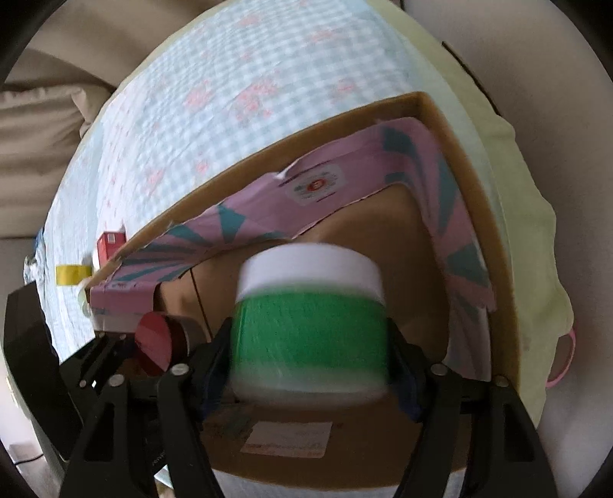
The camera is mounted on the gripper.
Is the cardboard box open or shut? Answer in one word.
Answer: Open
distance camera the spot at <286, 120>
(Unit: centimeters) Leave out the unit.
Answer: 18.3
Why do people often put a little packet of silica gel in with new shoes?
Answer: It soaks up moisture so the shoes stay dry and don't go mouldy.
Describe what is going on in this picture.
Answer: A black two-fingered gripper is holding a green and white cylindrical item over a cardboard box with a pink and teal patterned lining. The box rests on a surface covered with pale blue checked cloth with pink flowers. A few small things, including a red one and a yellow one, lie on the cloth to the left.
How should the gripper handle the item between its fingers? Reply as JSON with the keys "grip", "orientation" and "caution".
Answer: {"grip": "hold it by its sides with steady, moderate pressure", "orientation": "keep it level", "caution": "clear the cardboard edges before moving sideways"}
i need the depth for the spot at <323, 202>
(Unit: centimeters) Leave out the unit.
Answer: 14.1
Camera distance of the white lid at <310, 269>? (Unit: centimeters) Leave out the unit.
Answer: 9.2
